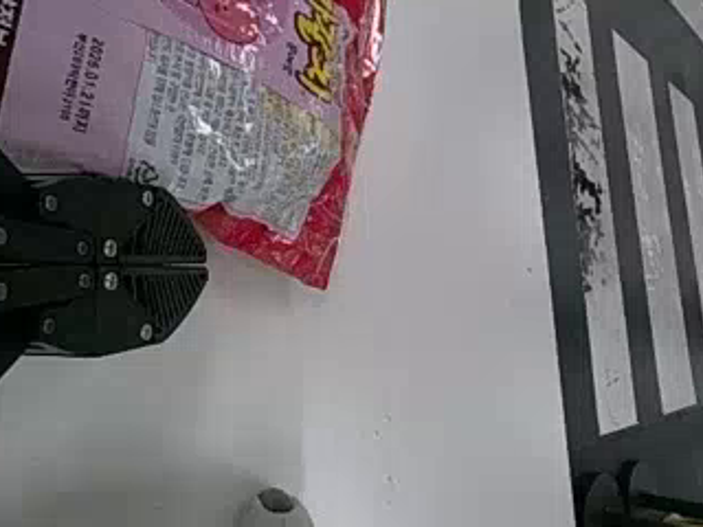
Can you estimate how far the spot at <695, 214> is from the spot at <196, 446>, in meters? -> Roughly 4.046 m
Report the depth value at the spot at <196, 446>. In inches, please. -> Roughly 8.7 in
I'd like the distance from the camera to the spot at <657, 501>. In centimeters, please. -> Roughly 204.2 cm
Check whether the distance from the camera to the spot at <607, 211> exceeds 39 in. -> Yes
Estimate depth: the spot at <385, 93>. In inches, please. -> Roughly 13.5 in
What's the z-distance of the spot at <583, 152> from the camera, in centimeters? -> Roughly 231.5 cm
